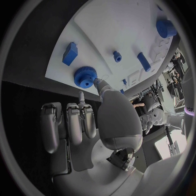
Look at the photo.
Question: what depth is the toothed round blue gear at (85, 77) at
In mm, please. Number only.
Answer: 118

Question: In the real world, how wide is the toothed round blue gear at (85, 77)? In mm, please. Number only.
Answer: 55

